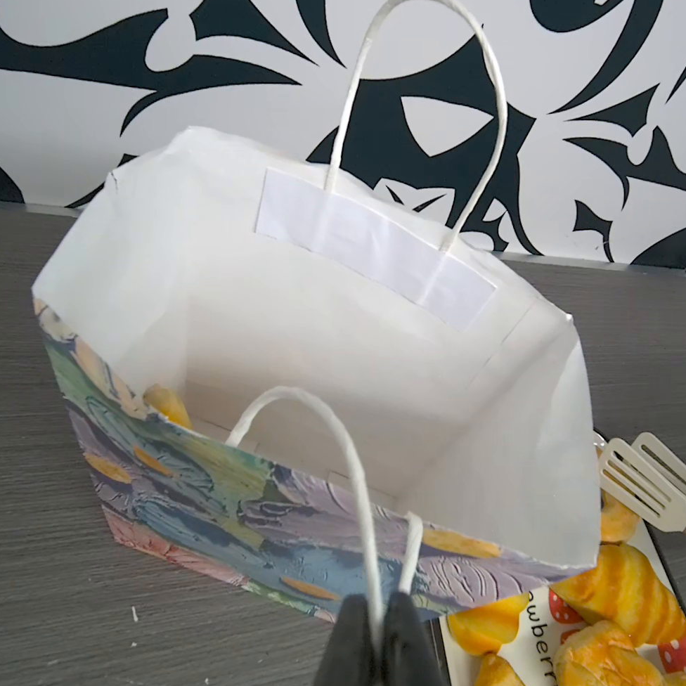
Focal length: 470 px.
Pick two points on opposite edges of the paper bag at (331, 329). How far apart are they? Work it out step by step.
True span: about 20.9 cm
Edges: (67, 407), (517, 275)
Span in the image = sqrt((517 - 67)^2 + (407 - 275)^2) = 469 px
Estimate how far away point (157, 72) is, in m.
0.445
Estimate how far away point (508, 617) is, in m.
0.375
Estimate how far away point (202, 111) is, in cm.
48.0
